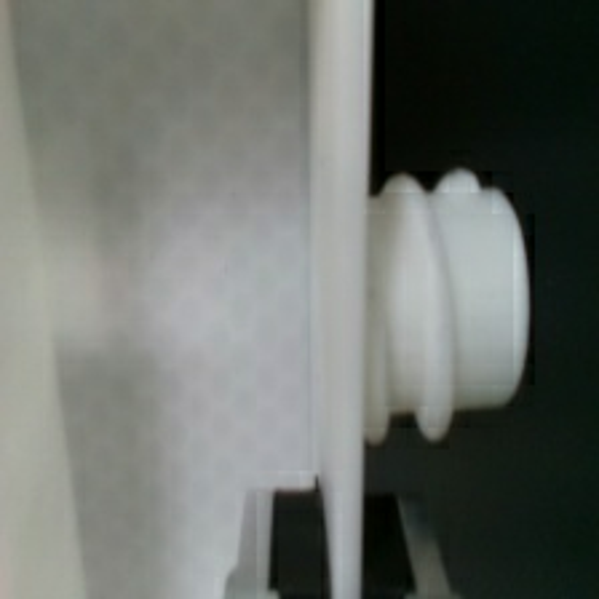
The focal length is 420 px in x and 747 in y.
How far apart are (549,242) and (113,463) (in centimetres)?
11.0

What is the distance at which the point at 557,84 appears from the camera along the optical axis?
0.096 meters

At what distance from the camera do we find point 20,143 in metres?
0.078

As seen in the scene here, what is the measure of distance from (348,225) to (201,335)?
2.12 inches

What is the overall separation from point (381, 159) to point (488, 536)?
6.8 centimetres

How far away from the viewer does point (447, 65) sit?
0.306 ft

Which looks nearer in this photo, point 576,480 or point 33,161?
point 33,161

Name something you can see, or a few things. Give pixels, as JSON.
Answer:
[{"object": "ribbed white knob", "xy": [461, 295]}]

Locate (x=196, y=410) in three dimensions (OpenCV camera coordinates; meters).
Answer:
(-0.026, 0.016, 0.103)

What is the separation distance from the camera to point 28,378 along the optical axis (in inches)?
3.23

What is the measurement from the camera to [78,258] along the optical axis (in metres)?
0.085

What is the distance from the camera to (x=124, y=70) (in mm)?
79

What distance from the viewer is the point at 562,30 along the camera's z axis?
9.4 centimetres

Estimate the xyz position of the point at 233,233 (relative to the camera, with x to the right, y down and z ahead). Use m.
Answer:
(-0.016, -0.008, 0.095)

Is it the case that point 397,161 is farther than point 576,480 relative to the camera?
No

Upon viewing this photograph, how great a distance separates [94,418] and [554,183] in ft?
0.373

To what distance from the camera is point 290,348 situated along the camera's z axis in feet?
0.332
